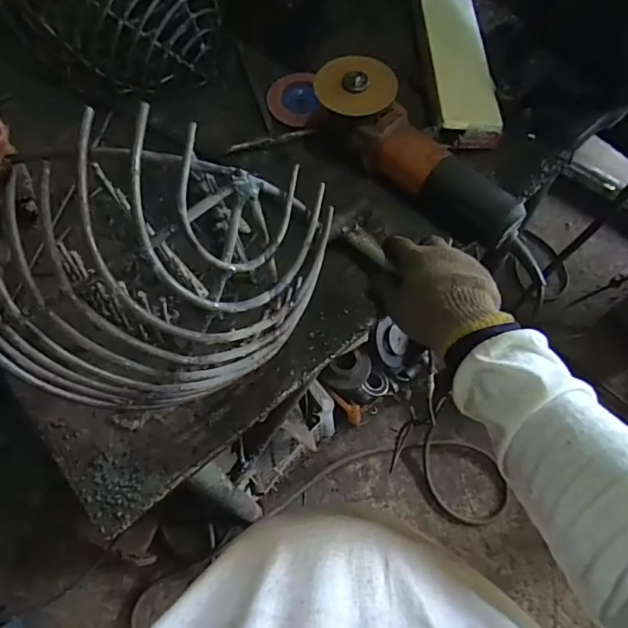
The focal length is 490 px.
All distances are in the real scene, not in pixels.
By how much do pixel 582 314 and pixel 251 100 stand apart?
4.075 ft

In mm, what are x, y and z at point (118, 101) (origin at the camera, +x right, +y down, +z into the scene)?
(-269, -292, 677)

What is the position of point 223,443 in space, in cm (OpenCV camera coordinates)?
(-8.5, 12.3, 46.6)

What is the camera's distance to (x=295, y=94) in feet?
2.211

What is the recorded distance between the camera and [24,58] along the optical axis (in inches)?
25.73

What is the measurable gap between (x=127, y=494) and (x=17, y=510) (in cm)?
104.5

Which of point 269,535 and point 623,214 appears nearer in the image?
point 269,535

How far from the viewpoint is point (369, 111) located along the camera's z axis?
1.819ft

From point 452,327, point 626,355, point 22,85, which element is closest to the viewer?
point 452,327

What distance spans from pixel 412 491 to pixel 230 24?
1.122 m

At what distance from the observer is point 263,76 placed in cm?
70.4

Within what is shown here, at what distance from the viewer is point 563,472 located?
0.340 meters

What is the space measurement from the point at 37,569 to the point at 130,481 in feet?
3.425

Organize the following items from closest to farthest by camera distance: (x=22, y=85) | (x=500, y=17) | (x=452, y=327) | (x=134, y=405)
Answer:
1. (x=134, y=405)
2. (x=452, y=327)
3. (x=22, y=85)
4. (x=500, y=17)

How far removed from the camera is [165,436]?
0.474 m

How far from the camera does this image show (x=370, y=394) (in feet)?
4.233

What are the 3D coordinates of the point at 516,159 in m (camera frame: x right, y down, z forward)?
(0.245, -0.187, 0.596)

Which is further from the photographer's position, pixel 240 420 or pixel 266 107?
pixel 266 107

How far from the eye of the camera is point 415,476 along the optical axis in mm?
1316

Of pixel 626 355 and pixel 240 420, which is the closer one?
pixel 240 420

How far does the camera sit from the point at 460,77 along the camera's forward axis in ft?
1.995

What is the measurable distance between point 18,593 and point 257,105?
128.1 centimetres

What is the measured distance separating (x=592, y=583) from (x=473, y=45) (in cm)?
60.7
